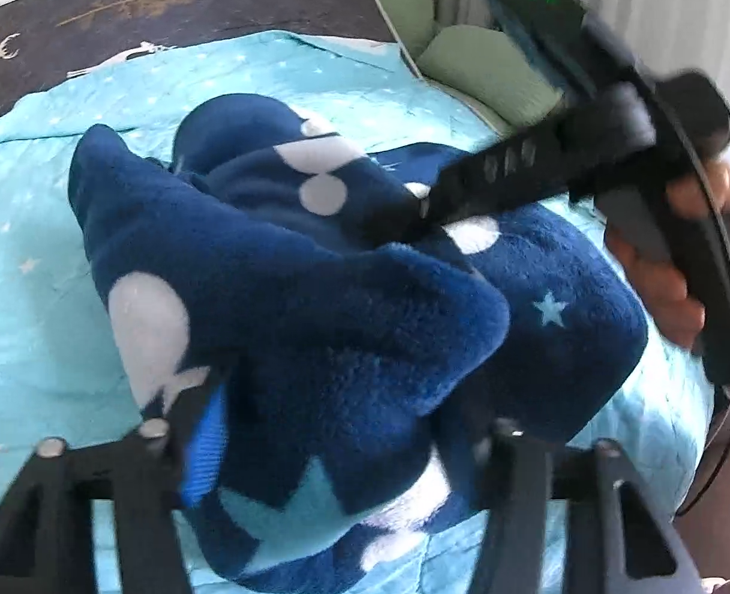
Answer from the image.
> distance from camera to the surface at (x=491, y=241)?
It's about 21 cm away.
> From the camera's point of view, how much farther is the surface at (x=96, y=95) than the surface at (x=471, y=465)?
Around 49 cm, I think.
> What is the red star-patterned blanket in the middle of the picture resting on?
The blanket is navy blue rather than red, and it is resting on a light turquoise bedspread.
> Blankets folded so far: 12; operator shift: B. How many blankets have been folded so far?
A total of 12 blankets have been folded so far.
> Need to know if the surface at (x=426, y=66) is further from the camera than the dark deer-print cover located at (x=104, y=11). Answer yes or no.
Yes
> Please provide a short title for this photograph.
Grippers Handling a Plush Blanket
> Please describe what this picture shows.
A crumpled navy blue plush fabric with white spots and pale teal stars lies on a turquoise bedspread, with dark gripper jaws at the lower edge and a hand holding a black device on the right.
